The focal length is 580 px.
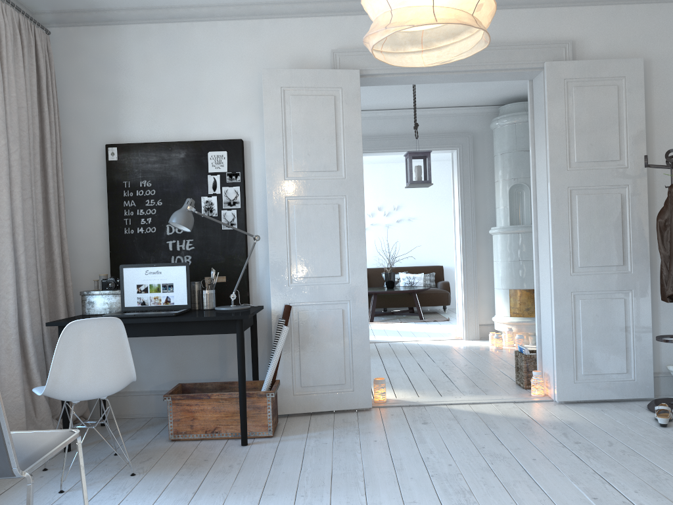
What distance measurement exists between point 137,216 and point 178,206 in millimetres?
290

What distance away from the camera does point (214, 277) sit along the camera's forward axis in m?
3.86

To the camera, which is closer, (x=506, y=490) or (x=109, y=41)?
(x=506, y=490)

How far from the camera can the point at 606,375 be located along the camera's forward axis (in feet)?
13.1

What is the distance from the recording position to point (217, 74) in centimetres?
407

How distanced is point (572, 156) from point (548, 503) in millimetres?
2425

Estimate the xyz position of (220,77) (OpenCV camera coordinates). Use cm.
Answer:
(-81, -130, 407)

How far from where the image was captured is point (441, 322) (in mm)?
8967

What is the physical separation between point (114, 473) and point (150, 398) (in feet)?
3.61

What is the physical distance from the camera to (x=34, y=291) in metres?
3.54

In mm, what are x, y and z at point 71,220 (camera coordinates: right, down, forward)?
(-1858, -299, 4092)

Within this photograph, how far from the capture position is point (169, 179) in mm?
4028

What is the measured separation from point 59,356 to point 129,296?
3.17 feet

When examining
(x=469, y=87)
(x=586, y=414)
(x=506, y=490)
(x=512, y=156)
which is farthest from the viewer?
(x=512, y=156)

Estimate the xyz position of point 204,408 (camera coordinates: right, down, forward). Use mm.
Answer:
(-791, 868, 3496)

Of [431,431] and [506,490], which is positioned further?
[431,431]

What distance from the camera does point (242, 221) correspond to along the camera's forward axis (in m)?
4.03

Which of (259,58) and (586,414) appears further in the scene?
(259,58)

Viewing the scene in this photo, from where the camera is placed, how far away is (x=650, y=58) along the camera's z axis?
13.3 feet

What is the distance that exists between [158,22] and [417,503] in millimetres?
3507

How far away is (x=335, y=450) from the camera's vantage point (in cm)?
322

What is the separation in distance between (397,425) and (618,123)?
2522 mm

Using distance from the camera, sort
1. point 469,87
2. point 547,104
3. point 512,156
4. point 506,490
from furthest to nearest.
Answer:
point 512,156 > point 469,87 > point 547,104 > point 506,490
